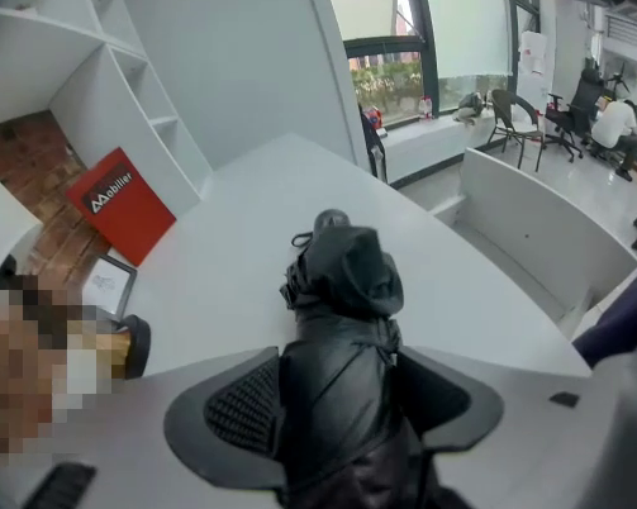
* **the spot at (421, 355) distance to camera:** 85 mm
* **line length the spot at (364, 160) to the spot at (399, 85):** 871 mm
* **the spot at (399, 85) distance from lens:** 1232 mm
